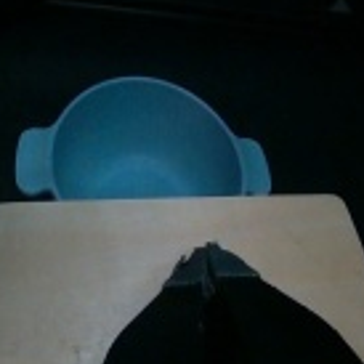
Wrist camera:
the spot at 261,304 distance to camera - 4 inches
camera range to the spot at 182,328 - 4 inches
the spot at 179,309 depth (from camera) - 4 inches
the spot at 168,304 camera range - 4 inches
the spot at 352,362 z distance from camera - 3 inches
